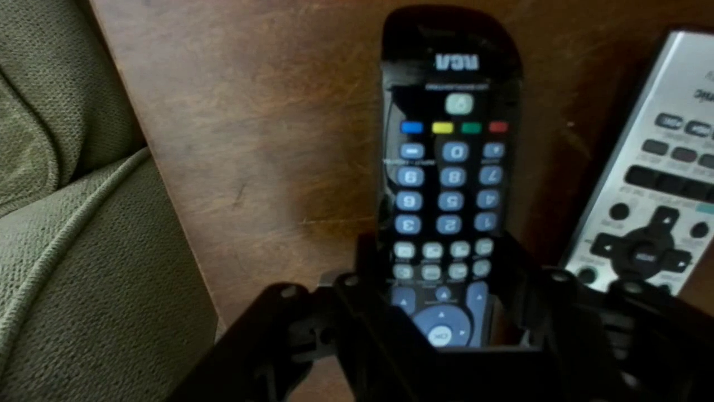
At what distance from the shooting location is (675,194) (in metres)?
0.148

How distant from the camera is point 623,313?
0.374 ft

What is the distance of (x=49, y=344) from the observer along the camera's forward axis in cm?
20.0

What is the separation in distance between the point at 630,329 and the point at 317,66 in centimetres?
13.2

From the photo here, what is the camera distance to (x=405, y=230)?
142mm

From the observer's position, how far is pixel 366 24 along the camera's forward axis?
0.493ft

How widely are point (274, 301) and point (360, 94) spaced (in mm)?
87

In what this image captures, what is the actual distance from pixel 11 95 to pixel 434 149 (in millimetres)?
324

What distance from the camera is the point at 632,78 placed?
0.161 meters

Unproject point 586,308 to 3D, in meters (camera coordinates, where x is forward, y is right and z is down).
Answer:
(0.102, 0.057, 0.026)

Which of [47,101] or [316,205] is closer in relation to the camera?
[316,205]

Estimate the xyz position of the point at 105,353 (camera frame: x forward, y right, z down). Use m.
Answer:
(0.217, -0.134, 0.079)

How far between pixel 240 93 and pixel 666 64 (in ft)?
0.483

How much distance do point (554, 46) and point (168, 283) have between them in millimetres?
272

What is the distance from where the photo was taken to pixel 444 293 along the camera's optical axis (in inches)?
5.92

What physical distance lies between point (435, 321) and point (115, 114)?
0.332 m

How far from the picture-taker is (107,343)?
221 mm

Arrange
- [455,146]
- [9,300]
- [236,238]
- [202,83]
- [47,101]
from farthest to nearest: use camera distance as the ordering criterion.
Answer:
1. [47,101]
2. [9,300]
3. [236,238]
4. [202,83]
5. [455,146]

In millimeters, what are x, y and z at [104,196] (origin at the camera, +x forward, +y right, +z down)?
(293, -182, -5)

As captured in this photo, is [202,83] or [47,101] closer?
[202,83]

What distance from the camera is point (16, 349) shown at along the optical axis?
0.625ft

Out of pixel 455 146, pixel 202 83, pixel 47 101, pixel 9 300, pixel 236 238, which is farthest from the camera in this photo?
pixel 47 101
